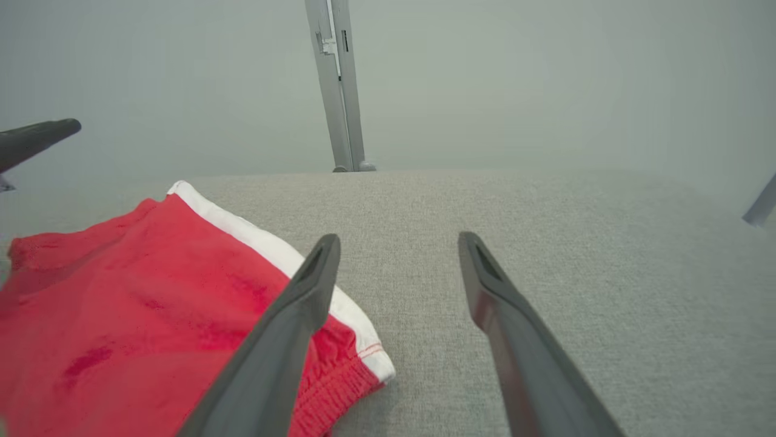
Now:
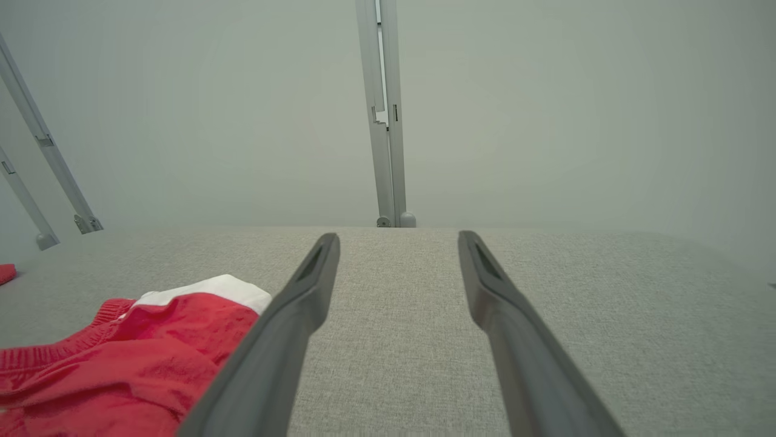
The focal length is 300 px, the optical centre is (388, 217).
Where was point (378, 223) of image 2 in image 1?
[337, 171]
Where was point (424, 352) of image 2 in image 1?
[366, 307]
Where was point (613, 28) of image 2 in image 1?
out of view
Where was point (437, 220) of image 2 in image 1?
[398, 168]
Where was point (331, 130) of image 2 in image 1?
[271, 64]
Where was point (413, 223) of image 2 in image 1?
[374, 171]
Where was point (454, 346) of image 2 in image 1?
[404, 297]
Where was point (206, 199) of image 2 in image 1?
[133, 153]
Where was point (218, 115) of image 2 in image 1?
[132, 48]
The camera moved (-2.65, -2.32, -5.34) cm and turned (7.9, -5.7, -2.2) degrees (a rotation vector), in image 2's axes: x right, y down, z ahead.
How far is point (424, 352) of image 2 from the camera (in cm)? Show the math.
Same point in image 1: (366, 307)
Lens distortion: small
Corrected for the turn = (366, 307) rotated by (-7.9, 5.7, 2.2) degrees = (391, 354)
Parallax in x = 391 − 424 = -33 px
Pixels from centre = 391 − 388 = 3 px
Depth = (focal length × move right − pixels from centre × move ahead) ÷ parallax = (300 × (-2.65) − 3 × (-5.34)) ÷ (-33) = (-795 − (-16.02)) ÷ (-33) = -778.98 ÷ (-33) = 23.6 cm
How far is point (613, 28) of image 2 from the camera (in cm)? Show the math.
Same point in image 1: out of view, so can't triangulate
Estimated depth ≈ 50.9 cm
